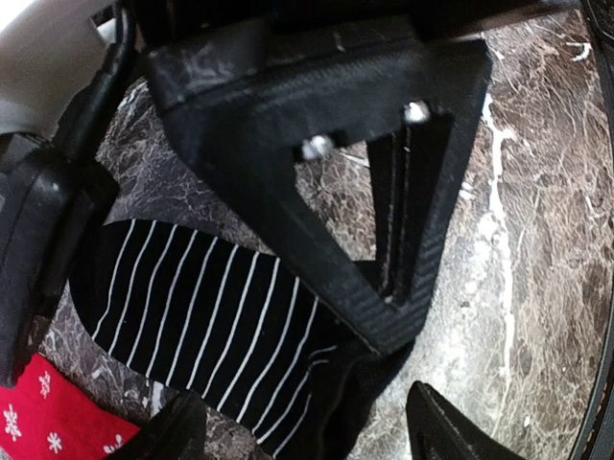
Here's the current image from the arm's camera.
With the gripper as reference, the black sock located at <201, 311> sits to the left.
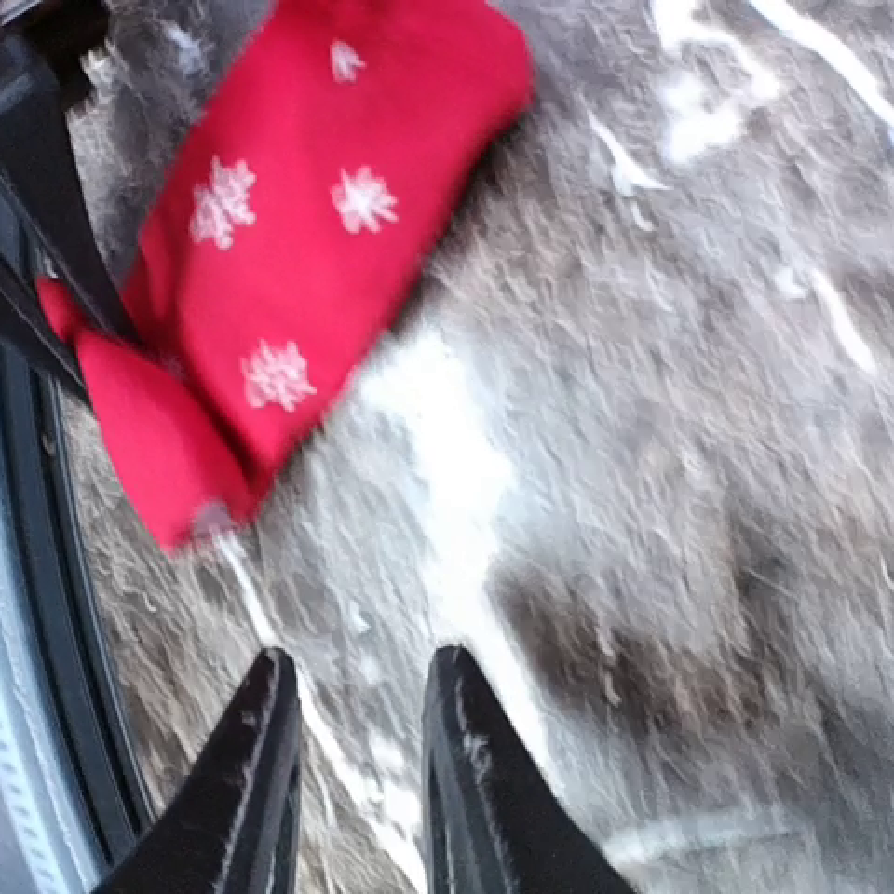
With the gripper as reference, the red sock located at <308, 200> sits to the left.
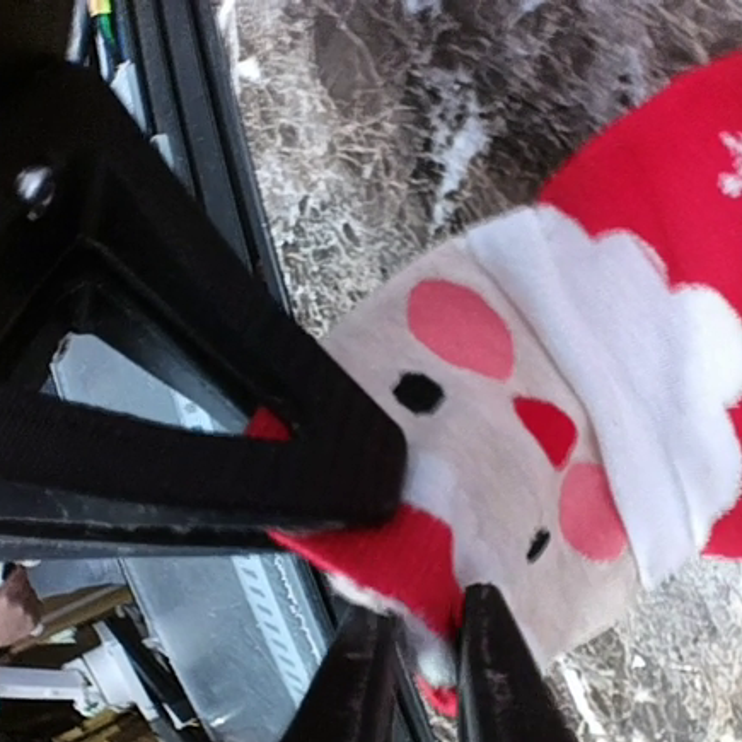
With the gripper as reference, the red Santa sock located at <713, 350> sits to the right.
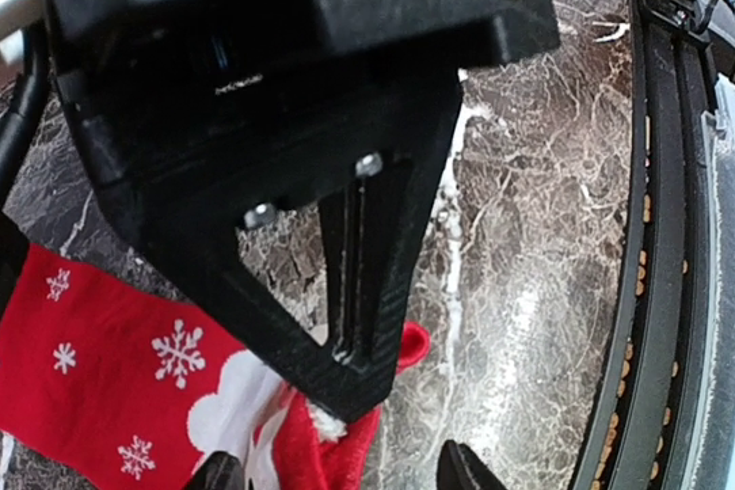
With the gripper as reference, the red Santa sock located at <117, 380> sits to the left.
